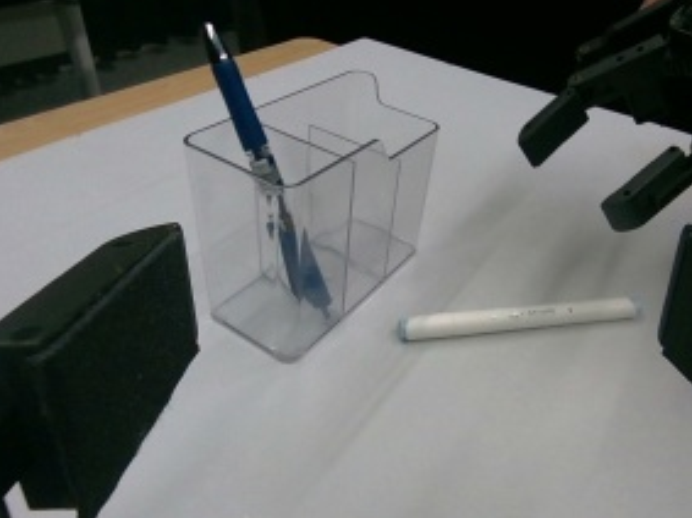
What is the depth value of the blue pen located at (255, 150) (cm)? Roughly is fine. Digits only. 24
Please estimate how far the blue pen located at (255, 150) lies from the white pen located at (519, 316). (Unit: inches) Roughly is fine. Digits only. 6
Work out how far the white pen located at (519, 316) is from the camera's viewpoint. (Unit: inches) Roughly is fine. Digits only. 11
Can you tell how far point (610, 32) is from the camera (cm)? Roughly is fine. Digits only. 28
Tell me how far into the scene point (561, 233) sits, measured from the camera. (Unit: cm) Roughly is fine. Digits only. 37
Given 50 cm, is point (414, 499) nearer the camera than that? Yes.
